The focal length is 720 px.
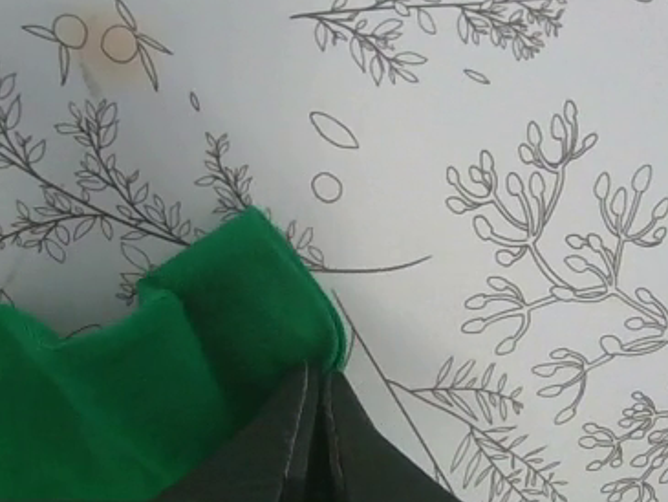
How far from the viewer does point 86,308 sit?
14.3cm

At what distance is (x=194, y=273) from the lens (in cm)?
14.3

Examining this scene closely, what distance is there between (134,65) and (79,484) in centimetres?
8.4

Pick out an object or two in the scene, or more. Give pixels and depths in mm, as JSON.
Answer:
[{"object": "green cloth", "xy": [242, 295], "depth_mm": 144}]

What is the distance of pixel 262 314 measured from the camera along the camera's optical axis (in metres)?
0.145

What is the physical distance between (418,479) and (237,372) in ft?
0.217

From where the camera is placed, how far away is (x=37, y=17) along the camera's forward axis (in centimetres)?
13.2

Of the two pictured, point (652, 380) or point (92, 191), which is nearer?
point (92, 191)

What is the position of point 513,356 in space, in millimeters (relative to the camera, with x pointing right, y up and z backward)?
(40, -24, -161)

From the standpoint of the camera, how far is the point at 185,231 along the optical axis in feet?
0.471

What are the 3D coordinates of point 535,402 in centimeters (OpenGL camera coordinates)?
(4.6, -3.5, -16.4)

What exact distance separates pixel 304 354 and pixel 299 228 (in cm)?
2.6

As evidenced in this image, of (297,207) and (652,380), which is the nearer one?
(297,207)

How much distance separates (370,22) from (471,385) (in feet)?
0.262

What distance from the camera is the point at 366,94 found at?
145 millimetres

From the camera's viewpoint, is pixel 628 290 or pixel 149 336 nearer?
pixel 149 336

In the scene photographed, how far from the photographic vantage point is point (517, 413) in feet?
0.536

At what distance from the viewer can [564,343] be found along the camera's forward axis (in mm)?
162
